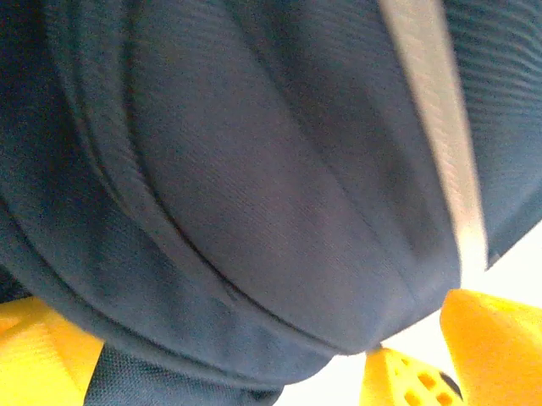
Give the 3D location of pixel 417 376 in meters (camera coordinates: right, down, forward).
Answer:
(0.073, 0.085, 0.160)

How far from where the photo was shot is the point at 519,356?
0.210 feet

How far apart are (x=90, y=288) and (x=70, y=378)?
22 millimetres

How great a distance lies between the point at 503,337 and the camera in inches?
2.67

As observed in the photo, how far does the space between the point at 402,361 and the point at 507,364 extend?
111 mm

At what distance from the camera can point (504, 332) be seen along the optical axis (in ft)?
0.222

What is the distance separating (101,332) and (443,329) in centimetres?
9.0

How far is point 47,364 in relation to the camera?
69 mm

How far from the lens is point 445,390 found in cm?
15.4

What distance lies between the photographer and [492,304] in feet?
0.269

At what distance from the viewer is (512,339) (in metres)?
0.066

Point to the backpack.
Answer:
(255, 169)

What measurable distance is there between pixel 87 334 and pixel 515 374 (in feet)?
0.309

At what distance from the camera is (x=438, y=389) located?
15.3 centimetres

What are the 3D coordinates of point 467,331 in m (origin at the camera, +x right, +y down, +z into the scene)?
(0.048, 0.031, 0.080)
